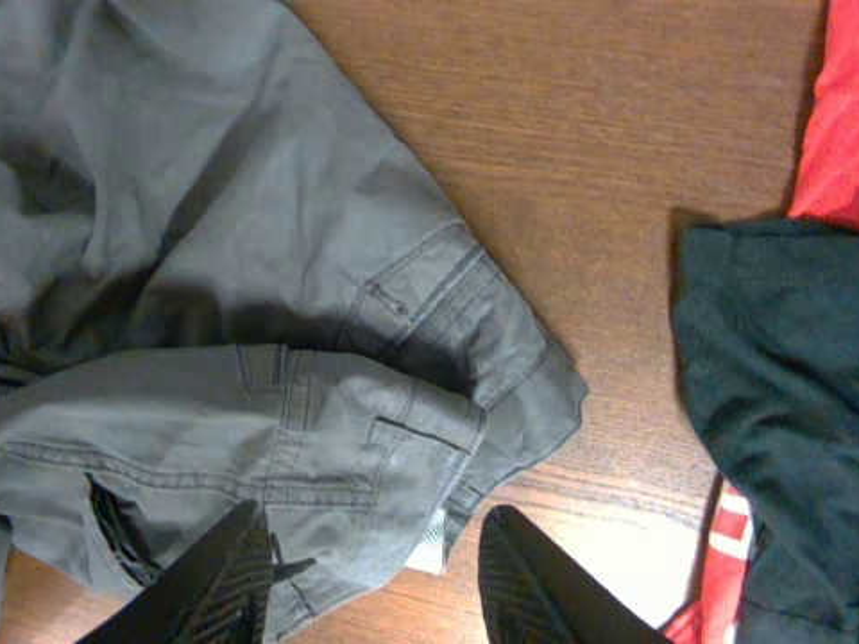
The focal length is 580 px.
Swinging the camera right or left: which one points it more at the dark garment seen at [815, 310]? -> Right.
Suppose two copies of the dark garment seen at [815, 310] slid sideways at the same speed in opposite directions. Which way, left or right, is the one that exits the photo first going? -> Right.
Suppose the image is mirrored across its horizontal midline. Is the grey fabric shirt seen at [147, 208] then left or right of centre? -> Left.
